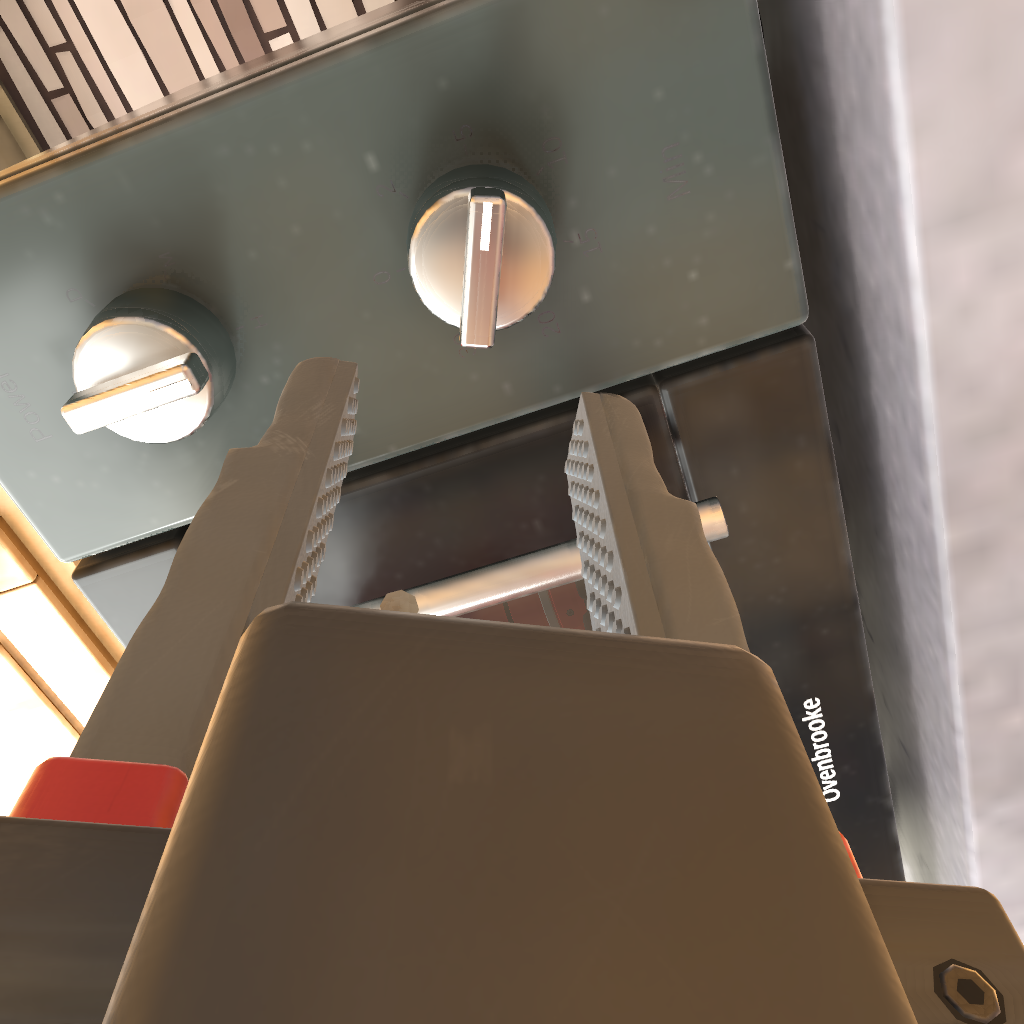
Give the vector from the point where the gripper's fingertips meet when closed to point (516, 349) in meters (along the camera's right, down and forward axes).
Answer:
(0.010, -0.029, 0.091)

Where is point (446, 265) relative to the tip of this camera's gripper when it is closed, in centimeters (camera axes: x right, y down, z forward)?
(-0.8, -4.4, 5.5)

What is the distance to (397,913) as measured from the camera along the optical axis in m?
0.035

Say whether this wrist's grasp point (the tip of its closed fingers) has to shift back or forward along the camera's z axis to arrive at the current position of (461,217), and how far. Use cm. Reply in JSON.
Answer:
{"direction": "forward", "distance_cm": 4.9}

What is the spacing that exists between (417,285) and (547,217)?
0.037 meters

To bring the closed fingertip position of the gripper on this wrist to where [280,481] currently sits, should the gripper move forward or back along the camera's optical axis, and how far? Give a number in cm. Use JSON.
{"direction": "back", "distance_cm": 4.7}

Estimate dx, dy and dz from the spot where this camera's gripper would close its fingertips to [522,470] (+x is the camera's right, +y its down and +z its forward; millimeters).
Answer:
(12, 5, 113)

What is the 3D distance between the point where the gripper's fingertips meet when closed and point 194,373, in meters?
0.095

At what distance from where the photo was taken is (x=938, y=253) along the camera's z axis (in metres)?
0.208

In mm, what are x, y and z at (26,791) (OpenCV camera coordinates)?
(-39, 22, 71)

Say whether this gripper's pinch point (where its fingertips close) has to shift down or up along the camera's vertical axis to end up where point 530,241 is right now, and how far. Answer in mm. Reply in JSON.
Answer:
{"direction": "up", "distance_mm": 49}

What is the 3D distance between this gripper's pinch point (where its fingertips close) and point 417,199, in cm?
9.5

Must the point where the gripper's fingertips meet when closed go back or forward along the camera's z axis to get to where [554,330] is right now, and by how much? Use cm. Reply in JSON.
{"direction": "forward", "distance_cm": 8.8}

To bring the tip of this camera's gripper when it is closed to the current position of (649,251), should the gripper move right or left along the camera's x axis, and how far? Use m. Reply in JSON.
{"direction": "right", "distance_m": 0.047}

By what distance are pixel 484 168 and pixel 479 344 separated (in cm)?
4.6

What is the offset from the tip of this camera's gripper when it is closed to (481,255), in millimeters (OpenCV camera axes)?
(1, -43, 43)

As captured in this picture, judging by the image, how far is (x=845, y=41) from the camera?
0.206 meters

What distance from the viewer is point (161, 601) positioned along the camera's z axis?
97 mm

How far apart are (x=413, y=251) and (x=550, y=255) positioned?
0.113 feet

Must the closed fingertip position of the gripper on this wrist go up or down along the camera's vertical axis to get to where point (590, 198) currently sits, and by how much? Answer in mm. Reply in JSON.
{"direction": "up", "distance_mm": 66}
